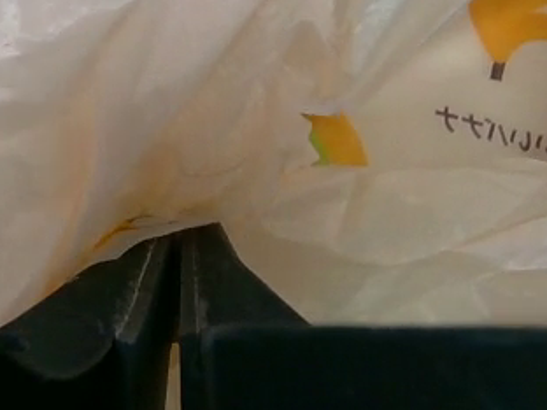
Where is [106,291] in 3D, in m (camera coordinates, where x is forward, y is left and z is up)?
(0.093, 0.023, -0.012)

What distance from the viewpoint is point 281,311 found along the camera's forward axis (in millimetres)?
88

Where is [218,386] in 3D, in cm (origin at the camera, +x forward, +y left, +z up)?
(3.5, 0.3, -0.9)

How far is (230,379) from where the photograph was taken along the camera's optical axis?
0.034m

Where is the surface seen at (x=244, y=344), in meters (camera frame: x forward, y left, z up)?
(0.035, 0.002, -0.007)

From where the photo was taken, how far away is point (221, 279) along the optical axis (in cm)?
9.9

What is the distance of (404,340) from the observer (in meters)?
0.036

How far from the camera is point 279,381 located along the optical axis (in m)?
0.034

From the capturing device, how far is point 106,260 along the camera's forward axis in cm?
10.7

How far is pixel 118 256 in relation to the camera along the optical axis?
109 millimetres

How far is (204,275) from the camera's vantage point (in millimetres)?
101

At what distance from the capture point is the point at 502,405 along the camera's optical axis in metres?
0.034
